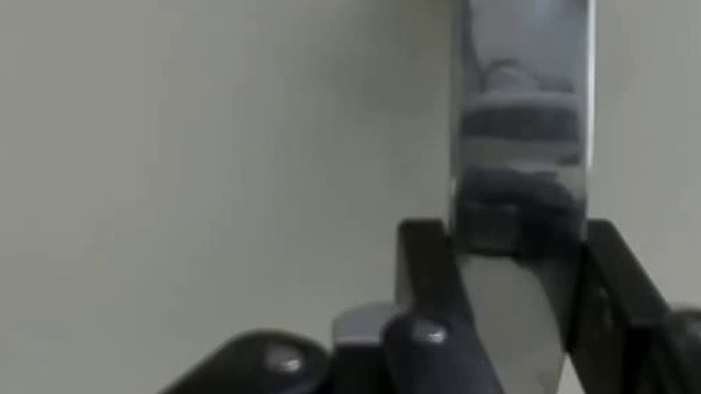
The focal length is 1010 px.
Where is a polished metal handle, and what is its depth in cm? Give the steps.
Location: (524, 22)
Edges: (454, 108), (591, 111)
Size in the image = sqrt((591 - 454)**2 + (111 - 108)**2) = 137 px
Physical size ~ 2.2 cm
Depth = focal length * physical size / size in the image = 1010 * 2.2 / 137 = 16.2 cm
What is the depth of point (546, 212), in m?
0.164
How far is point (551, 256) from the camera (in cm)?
16.5
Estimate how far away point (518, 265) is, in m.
0.166
